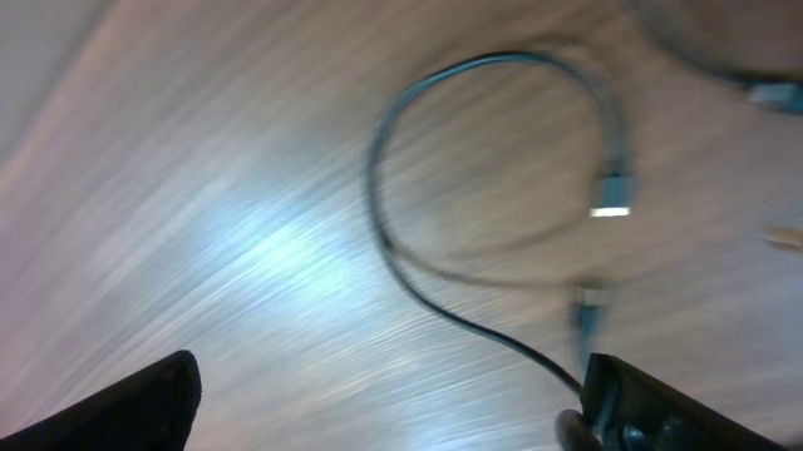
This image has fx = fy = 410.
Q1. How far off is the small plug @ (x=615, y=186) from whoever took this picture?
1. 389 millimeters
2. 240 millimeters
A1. 2

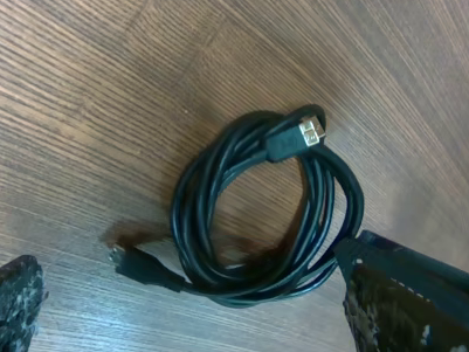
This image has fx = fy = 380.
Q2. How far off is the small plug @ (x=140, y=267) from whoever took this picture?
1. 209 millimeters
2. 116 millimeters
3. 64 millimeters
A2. 1

